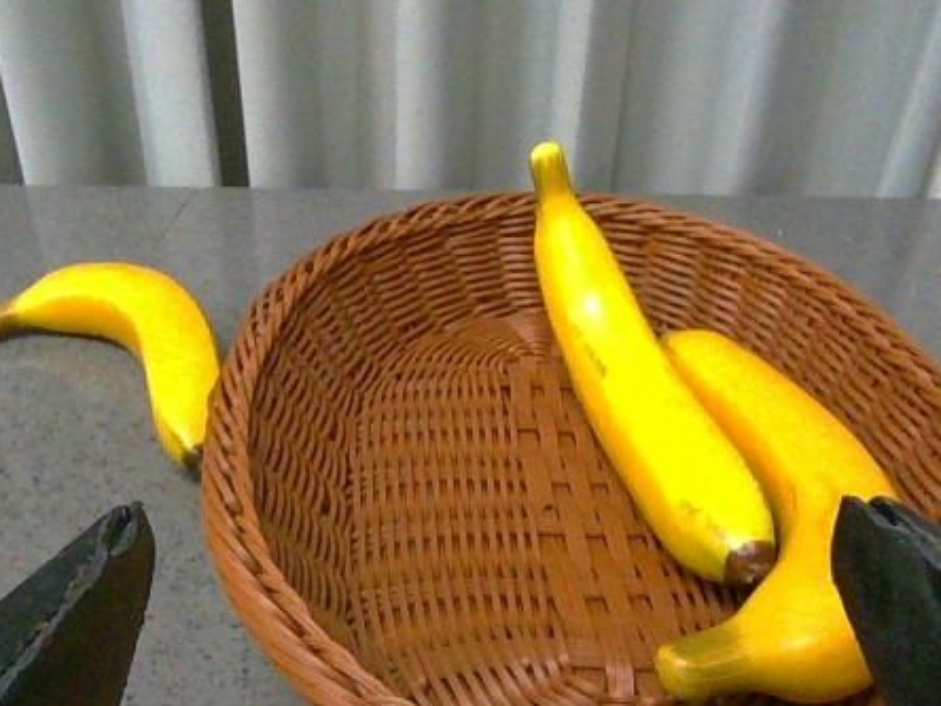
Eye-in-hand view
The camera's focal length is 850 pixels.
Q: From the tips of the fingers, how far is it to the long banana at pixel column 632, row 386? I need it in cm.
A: 23.5
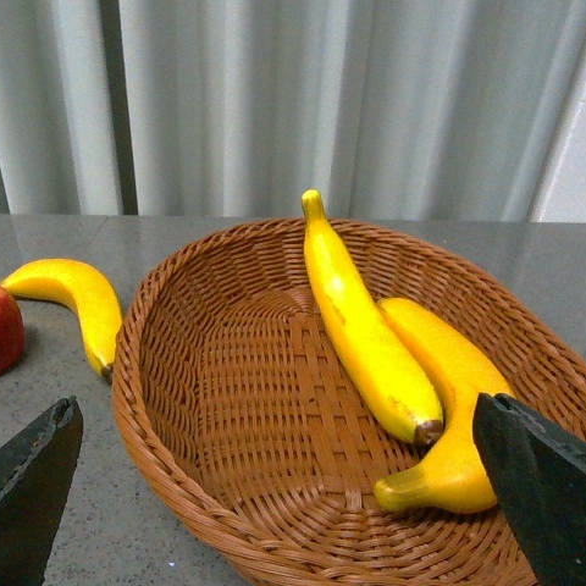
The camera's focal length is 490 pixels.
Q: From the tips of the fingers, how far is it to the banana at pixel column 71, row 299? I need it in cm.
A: 33.0
